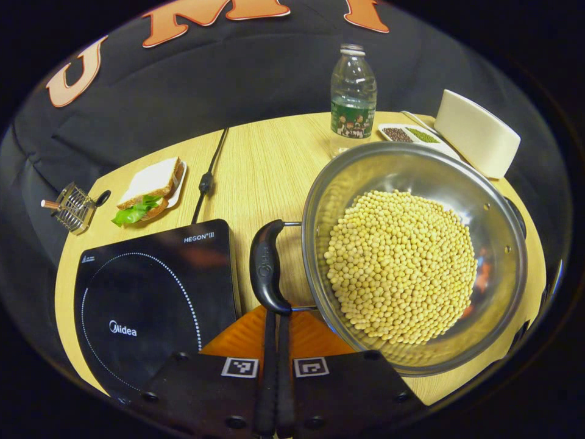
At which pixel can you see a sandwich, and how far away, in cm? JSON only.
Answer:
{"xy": [148, 190], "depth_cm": 19.2}

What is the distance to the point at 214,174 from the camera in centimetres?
25.5

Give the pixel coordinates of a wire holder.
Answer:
(72, 207)

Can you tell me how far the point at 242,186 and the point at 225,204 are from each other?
3.7 cm

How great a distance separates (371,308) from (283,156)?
24.6 centimetres

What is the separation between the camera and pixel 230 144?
31.0 cm

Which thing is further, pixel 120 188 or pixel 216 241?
pixel 120 188

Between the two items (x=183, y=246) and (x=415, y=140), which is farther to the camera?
(x=415, y=140)

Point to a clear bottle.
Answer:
(353, 91)

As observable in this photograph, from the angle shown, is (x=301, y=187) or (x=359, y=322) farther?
(x=301, y=187)

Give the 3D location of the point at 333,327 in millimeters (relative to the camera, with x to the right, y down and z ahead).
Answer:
(23, 63, 83)

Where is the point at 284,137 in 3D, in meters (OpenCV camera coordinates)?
(-0.011, -0.163, 0.310)

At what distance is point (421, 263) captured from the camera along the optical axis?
0.444ft

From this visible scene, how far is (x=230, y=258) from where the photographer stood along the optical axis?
0.429 feet

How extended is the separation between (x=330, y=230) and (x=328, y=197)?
0.031 meters

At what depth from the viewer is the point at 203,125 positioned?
367 millimetres

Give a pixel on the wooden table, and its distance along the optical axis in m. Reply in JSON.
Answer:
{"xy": [262, 164], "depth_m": 0.261}

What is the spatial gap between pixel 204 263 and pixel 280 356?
0.301 feet

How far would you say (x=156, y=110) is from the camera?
11.56 inches

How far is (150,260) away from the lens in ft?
0.416

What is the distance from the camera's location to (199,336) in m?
0.092
